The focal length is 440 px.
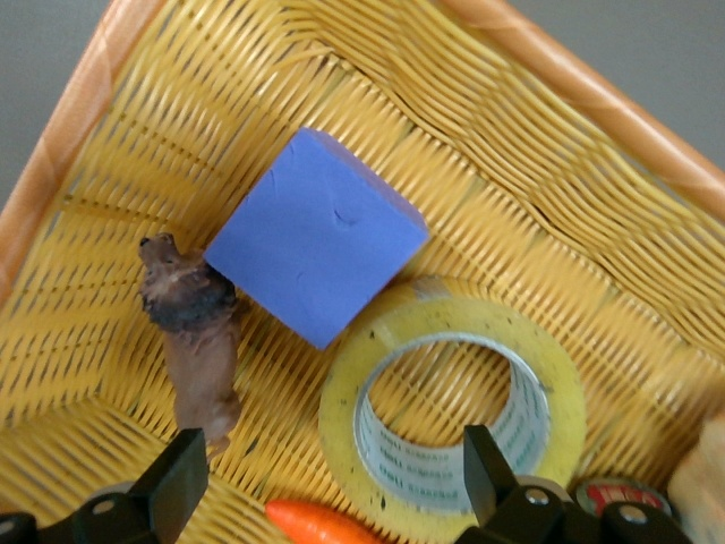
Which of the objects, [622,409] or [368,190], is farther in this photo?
[622,409]

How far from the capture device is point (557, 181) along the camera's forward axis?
0.579 feet

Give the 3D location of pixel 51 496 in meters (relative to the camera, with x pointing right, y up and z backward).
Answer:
(-0.137, -0.097, -0.189)

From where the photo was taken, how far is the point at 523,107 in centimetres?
15.5

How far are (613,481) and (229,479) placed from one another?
198mm

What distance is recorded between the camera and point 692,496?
197mm

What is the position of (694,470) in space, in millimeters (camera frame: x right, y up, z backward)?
(151, -90, -199)

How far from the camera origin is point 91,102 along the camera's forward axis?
0.152m

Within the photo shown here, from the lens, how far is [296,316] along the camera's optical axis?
5.87 inches

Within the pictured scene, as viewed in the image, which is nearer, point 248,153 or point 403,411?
point 248,153

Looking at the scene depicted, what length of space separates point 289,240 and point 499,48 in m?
0.093

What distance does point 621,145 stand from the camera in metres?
0.146

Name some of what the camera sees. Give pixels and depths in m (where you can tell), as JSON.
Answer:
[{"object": "can", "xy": [612, 499]}, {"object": "tape", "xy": [453, 321], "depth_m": 0.167}, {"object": "carrot", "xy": [323, 525], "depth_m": 0.223}]

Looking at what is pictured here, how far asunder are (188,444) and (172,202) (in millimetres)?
113

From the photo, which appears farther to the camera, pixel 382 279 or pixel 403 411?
pixel 403 411

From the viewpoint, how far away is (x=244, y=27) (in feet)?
0.574

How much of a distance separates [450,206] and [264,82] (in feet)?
0.328

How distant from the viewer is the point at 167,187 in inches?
7.66
